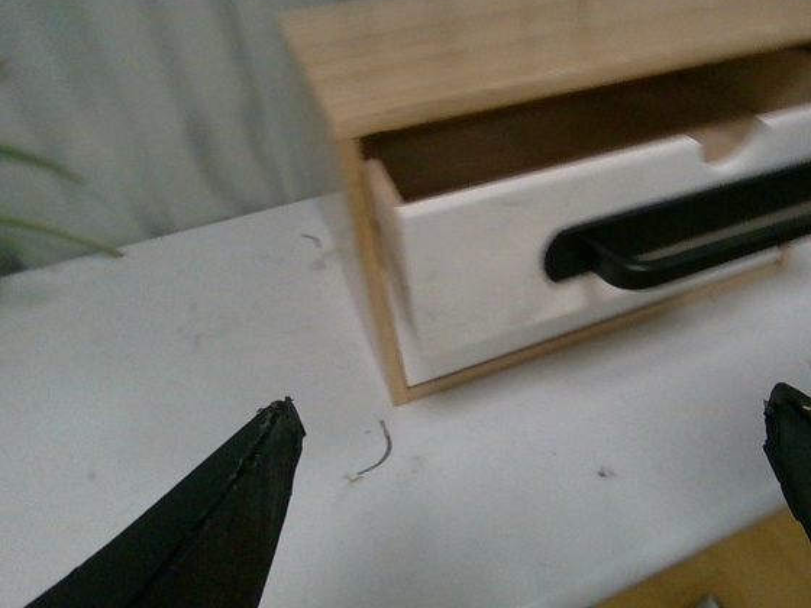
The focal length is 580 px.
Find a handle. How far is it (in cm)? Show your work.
Pixel: (664, 242)
Opposite edges: (710, 190), (729, 259)
Apparent span = √((729 - 710)² + (259 - 190)²) = 72 px
Physical span ≈ 3.3 cm
Depth = focal length × physical span / apparent span = 580 × 3.3 / 72 = 26.6 cm
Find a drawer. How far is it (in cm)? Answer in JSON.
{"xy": [474, 194], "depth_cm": 22.7}
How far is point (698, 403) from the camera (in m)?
0.379
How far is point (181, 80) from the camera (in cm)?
51.3
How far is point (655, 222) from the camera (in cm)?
26.2
